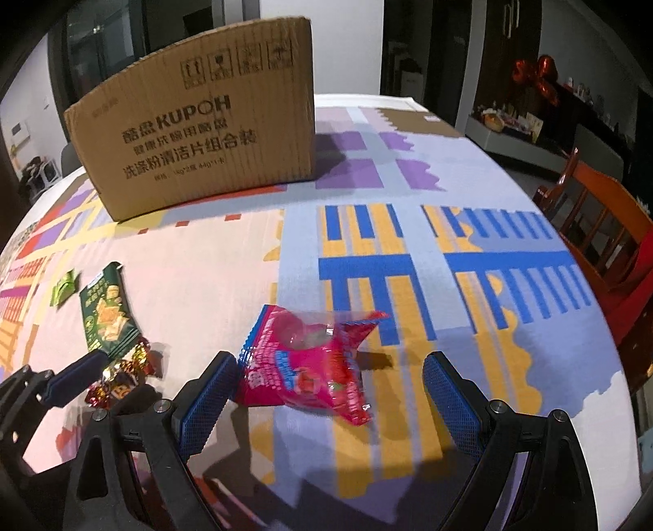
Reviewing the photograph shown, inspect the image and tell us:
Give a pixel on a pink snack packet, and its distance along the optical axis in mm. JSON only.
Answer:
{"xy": [302, 368], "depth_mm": 96}

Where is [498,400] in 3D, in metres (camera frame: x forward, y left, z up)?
(0.067, -0.059, -0.042)

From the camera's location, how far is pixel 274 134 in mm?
174

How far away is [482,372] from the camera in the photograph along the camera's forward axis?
0.114m

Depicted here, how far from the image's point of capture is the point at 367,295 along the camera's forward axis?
146 millimetres

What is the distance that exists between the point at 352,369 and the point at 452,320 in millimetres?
76

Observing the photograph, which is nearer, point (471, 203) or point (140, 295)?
point (140, 295)

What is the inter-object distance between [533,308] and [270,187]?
0.788ft

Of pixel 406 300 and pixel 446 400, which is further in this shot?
pixel 406 300

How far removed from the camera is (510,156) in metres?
1.637

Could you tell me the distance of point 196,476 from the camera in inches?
3.25

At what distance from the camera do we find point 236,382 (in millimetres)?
106

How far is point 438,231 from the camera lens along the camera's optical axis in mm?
179

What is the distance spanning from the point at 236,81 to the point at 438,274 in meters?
0.199

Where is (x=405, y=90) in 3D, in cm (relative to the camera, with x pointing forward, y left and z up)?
(251.1, -98.3, 250.5)

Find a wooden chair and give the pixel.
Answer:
[614,197]

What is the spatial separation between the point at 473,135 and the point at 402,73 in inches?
59.32

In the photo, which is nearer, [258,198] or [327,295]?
[327,295]

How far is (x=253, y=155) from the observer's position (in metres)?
0.187
